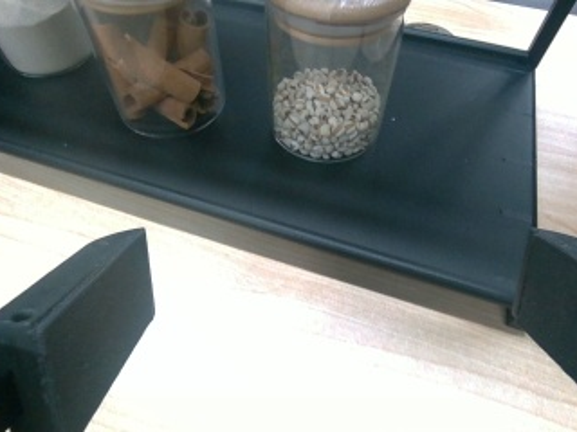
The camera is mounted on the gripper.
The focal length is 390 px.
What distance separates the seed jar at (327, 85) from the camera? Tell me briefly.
I'd estimate 7.1 inches.
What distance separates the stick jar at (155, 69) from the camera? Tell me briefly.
I'd estimate 7.8 inches.
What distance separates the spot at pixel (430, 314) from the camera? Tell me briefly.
I'd estimate 7.1 inches.
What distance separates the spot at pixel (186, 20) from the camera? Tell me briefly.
I'd estimate 7.3 inches.
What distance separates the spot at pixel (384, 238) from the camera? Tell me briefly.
I'd estimate 7.5 inches.
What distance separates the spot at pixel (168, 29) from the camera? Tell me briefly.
I'd estimate 7.2 inches.
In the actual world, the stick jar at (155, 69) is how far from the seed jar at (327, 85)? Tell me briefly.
approx 3.4 inches
